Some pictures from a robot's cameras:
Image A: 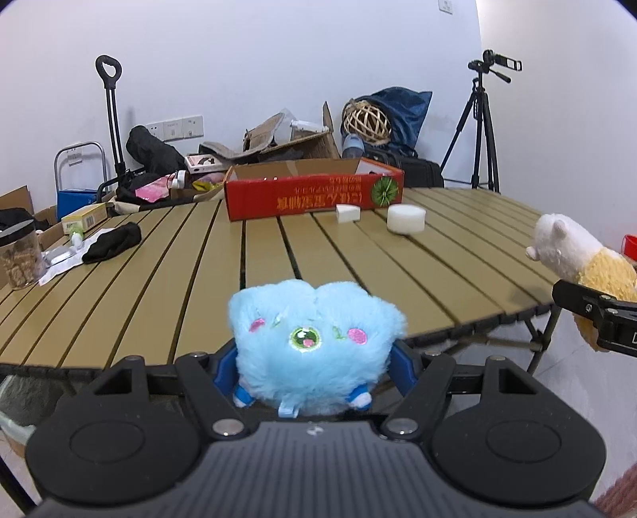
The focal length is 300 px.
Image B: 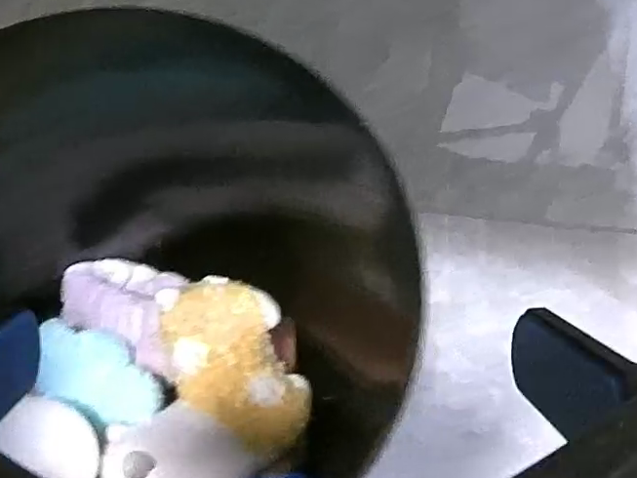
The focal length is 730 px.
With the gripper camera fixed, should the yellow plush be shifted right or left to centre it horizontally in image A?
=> Left.
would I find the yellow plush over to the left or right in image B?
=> Left.
